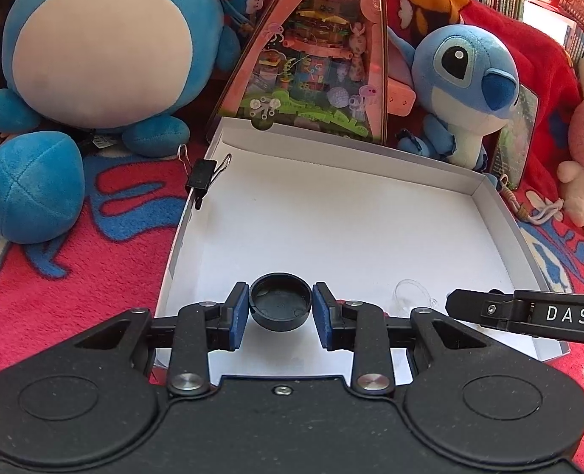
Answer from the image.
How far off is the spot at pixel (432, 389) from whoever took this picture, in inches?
Looks like 2.2 in.
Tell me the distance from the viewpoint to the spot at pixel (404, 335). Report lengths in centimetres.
The depth is 9.5 cm.
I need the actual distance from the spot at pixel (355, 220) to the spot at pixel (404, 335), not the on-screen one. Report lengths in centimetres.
It comes to 17.2 cm.
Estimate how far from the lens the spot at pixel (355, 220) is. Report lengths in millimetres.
About 261 mm.
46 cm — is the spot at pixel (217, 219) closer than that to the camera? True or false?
True
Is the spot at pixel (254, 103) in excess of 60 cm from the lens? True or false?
False
